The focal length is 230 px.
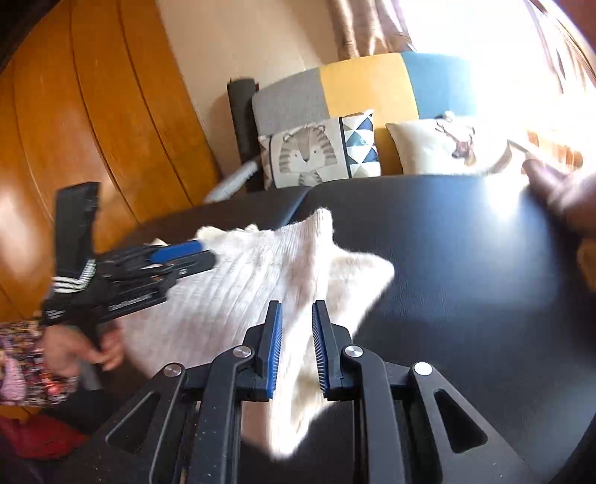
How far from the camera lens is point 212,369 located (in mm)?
68

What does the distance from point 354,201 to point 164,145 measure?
122.6cm

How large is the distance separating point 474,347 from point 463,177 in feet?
1.157

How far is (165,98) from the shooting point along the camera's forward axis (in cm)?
103.4

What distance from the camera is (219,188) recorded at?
2.703 ft

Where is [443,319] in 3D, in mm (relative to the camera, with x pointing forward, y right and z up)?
(175, 143, -68)

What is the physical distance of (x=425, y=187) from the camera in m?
0.359

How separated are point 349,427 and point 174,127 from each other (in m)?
1.562

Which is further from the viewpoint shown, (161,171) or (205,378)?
(161,171)

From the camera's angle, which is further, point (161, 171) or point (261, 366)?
point (161, 171)

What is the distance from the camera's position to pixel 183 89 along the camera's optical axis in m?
1.149

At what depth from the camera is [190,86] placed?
1163 mm

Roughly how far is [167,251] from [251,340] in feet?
0.495

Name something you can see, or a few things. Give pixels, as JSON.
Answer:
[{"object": "cream ribbed-knit sweater", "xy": [238, 283]}]

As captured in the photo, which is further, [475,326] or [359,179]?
[359,179]

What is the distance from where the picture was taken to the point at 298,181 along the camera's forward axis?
0.902m

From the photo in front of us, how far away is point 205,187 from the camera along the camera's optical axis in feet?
4.638

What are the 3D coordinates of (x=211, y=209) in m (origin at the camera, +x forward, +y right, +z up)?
(0.632, -0.239, 0.113)
